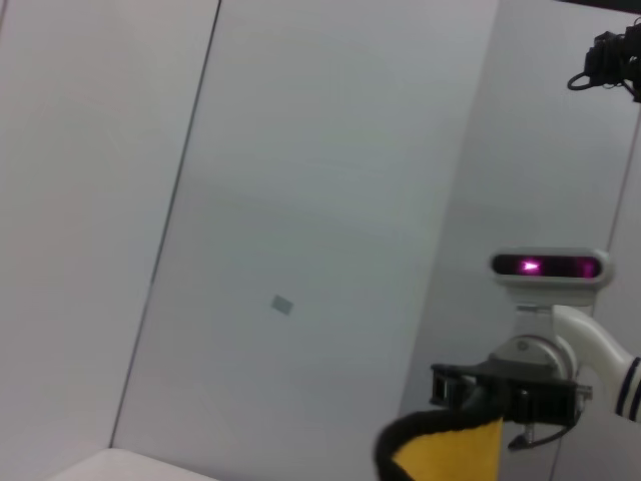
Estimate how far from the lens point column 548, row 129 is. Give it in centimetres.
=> about 122.3cm
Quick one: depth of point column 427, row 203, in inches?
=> about 35.6in
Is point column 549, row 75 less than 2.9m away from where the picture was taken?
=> yes
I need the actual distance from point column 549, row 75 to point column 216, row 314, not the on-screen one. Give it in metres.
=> about 0.816m
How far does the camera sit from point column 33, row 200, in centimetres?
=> about 60.4cm
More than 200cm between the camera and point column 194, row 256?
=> no
